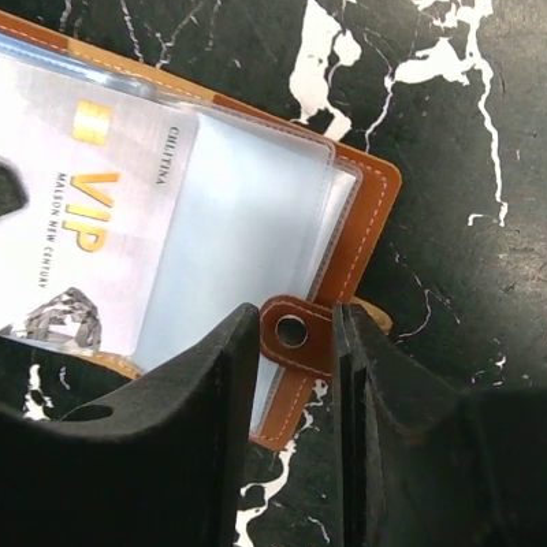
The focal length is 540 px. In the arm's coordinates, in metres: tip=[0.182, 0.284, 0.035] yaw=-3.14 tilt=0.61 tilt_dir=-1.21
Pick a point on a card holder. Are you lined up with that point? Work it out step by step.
Card holder: pixel (379, 185)
Spot straight below the gripper: (299, 305)
Offset right in the picture ≈ 0.021 m
Offset up in the picture ≈ 0.034 m
Picture right, in the arm's axes = (cos(yaw), sin(yaw)) = (cos(-3.14), sin(-3.14)) = (-1.000, -0.002)
Picture up, in the arm's axes = (-sin(yaw), cos(yaw)) = (0.002, -1.000)
Move = offset right × picture right + offset up × picture up = 0.021 × (-1.000, -0.002) + 0.034 × (0.002, -1.000) = (-0.021, -0.034) m
Goal = tip + move = (0.182, 0.284) + (-0.021, -0.034) = (0.161, 0.250) m
Length of the move = √((-0.021)² + (-0.034)²) = 0.040 m
Lined up (within 0.02 m)? 0.040 ≥ 0.02, so no
